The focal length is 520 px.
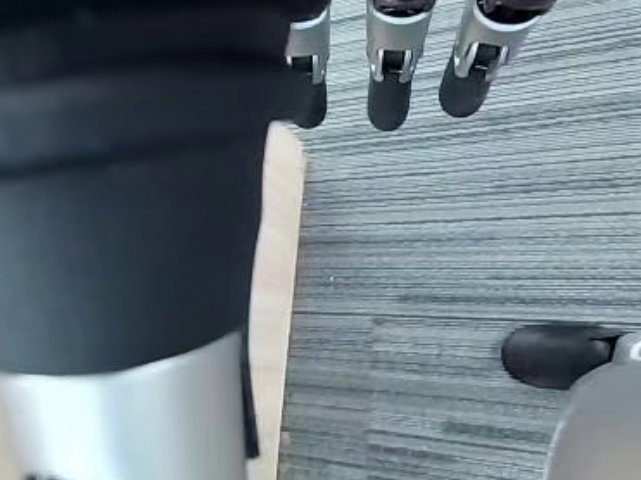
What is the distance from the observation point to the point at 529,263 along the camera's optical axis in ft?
1.868

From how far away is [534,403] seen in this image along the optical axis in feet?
1.823

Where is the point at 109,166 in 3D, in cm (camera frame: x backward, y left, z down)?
(-4.5, 1.8, -0.6)

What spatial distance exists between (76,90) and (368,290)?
62.1 centimetres

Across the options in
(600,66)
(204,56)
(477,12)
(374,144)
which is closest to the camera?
(204,56)

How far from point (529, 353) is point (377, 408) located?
0.187 meters

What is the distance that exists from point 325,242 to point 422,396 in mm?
226

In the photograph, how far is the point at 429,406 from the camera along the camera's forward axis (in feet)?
1.964

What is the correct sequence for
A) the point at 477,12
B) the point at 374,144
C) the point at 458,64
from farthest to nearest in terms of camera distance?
the point at 374,144 > the point at 458,64 > the point at 477,12

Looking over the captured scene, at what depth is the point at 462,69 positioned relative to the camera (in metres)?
0.158

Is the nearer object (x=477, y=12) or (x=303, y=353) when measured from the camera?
(x=477, y=12)

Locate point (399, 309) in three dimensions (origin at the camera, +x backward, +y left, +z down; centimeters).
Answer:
(-63.2, -9.6, 8.5)

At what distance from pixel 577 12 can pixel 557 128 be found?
5.49 inches

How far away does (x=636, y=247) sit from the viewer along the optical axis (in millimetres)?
526

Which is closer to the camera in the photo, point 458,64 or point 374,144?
point 458,64

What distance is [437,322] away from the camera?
0.612 meters

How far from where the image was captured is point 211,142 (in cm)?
5.0

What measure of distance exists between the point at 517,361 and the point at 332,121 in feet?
1.266

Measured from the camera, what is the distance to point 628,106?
557mm

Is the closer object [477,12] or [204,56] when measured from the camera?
[204,56]

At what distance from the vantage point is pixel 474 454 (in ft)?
1.873

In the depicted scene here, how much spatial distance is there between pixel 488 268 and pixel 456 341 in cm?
9.0

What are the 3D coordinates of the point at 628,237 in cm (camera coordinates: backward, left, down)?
(-53.1, -31.0, -0.3)
